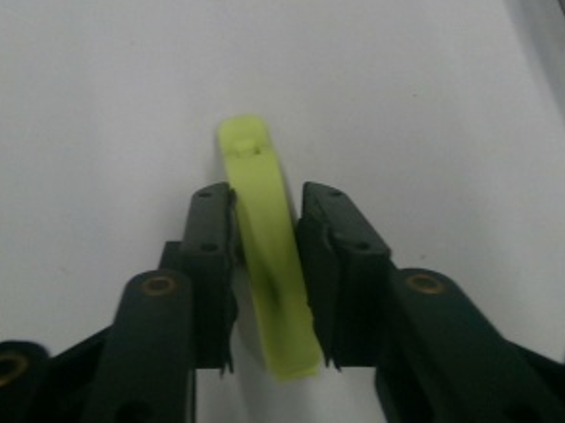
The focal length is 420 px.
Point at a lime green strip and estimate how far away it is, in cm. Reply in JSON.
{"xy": [251, 157], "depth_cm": 9.8}
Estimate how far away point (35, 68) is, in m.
0.122
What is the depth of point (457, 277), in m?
0.110
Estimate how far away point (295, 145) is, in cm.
11.7
